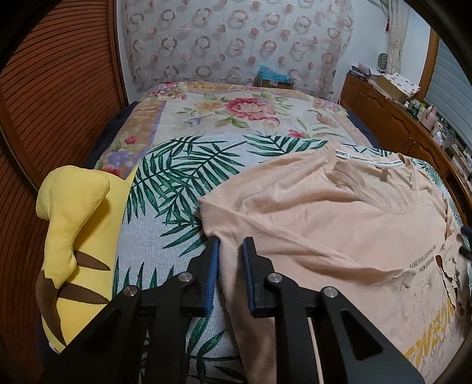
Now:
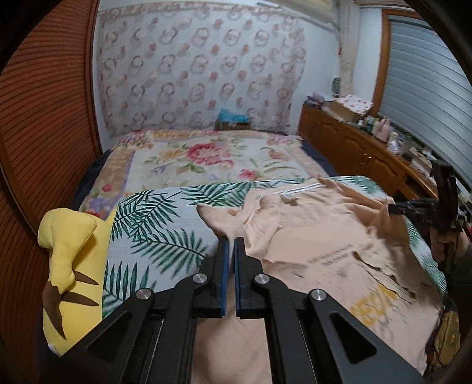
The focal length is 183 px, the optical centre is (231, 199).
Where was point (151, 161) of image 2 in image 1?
[185, 112]
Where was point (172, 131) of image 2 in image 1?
[208, 83]
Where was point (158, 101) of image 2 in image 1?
[192, 54]
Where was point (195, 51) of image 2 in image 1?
[233, 5]
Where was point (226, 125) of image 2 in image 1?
[267, 82]
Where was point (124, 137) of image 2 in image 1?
[154, 88]
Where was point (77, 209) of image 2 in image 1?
[92, 166]
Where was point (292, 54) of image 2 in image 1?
[338, 21]
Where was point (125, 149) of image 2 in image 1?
[155, 99]
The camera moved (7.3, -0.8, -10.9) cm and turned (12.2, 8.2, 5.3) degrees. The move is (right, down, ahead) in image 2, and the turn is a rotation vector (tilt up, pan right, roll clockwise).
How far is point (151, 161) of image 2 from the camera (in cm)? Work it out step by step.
In image 1: (185, 112)
Lens distortion: too large to triangulate
Depth by eye ≈ 87.6 cm
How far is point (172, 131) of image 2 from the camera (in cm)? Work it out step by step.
In image 1: (208, 83)
Lens distortion: too large to triangulate
Depth by eye ≈ 119.9 cm
